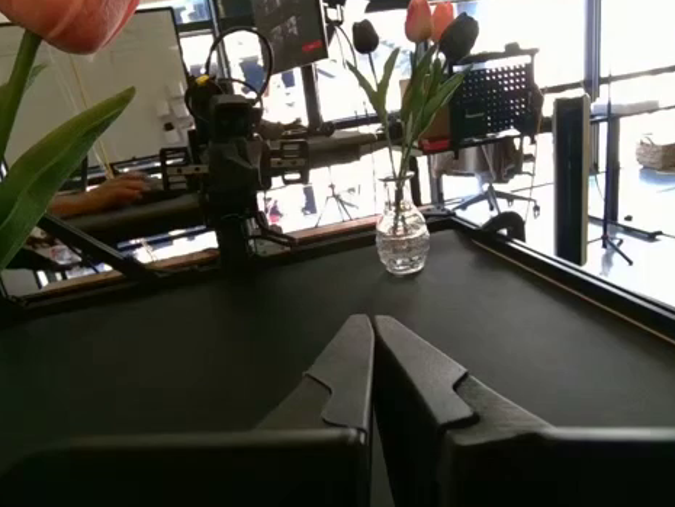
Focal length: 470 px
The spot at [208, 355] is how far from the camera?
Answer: 51.1 centimeters
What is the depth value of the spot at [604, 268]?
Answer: 275.7 centimeters
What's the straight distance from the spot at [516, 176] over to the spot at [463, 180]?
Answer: 40.7 centimeters
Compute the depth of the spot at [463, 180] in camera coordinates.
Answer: 377.2 centimeters
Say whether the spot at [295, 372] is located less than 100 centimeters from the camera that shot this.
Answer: yep
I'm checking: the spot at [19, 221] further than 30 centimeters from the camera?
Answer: nope
